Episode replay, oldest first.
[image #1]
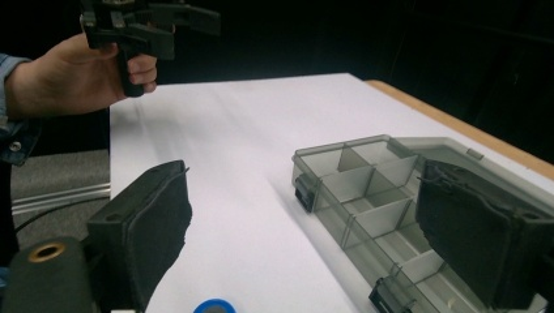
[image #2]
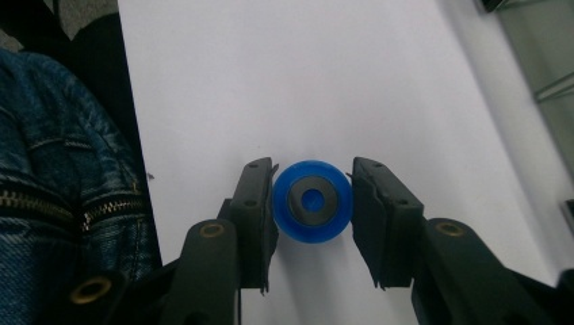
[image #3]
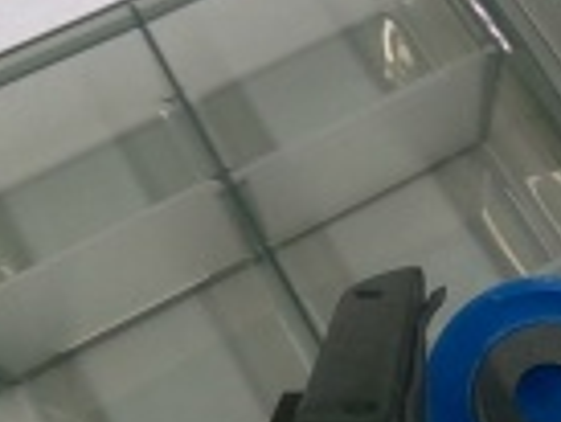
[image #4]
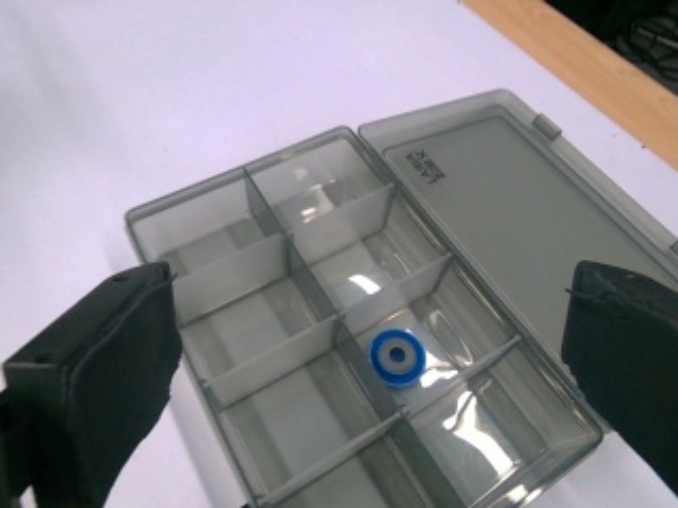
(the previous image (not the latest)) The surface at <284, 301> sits 8.6 in from the camera.
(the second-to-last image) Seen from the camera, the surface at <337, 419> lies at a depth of 2.5 in.
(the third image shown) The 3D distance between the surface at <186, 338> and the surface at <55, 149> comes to 2.3 in.
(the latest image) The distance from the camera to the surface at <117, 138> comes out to 11.9 in.
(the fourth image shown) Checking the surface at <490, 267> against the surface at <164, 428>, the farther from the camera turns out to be the surface at <490, 267>.
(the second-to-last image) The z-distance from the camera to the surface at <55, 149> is 9.3 in.
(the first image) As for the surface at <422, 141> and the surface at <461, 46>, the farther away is the surface at <461, 46>.
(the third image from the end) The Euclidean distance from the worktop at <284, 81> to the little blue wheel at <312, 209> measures 2.7 in.
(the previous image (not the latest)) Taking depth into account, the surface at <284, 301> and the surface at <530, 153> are 2.9 in apart.
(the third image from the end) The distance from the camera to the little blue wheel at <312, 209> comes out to 3.5 in.
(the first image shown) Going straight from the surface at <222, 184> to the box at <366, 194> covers 6.0 in.
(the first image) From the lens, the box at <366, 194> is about 11.8 in away.
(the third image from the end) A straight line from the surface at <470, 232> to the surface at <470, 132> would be 3.3 in long.
